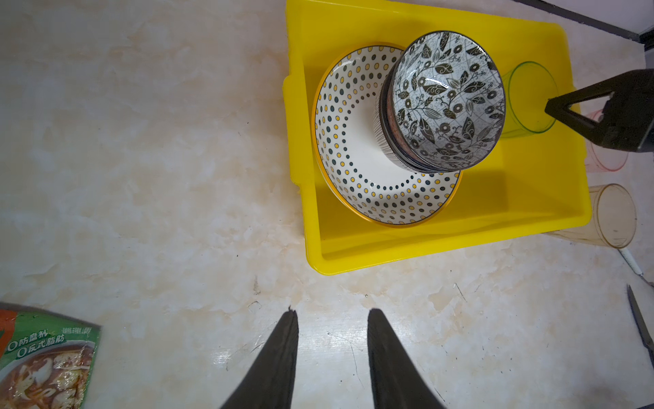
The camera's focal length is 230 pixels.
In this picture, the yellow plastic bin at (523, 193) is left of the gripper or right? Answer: Easy: right.
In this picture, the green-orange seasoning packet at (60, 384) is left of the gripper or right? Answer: Easy: left.
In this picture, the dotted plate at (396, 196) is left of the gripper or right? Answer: Easy: right.
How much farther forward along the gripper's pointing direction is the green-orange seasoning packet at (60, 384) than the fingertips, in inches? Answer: 2.4 inches ahead.
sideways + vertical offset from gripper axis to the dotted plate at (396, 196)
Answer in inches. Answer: The sideways and vertical offset from the gripper's axis to the dotted plate at (396, 196) is 3.4 inches right and 1.7 inches down.
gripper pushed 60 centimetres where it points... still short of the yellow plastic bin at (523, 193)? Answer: No
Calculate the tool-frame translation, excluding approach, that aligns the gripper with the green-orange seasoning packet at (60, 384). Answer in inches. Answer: The gripper should go 10.0 inches left and 6.2 inches down.
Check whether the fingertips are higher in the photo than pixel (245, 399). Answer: Yes.
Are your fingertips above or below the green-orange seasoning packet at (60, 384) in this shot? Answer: The fingertips appear above the green-orange seasoning packet at (60, 384) in the shot.
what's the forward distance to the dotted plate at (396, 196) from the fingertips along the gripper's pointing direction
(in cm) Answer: About 19.5 centimetres along the axis.
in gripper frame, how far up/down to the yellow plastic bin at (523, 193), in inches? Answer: In the end effector's frame, the vertical correction needed to align with the yellow plastic bin at (523, 193) is 2.7 inches down.
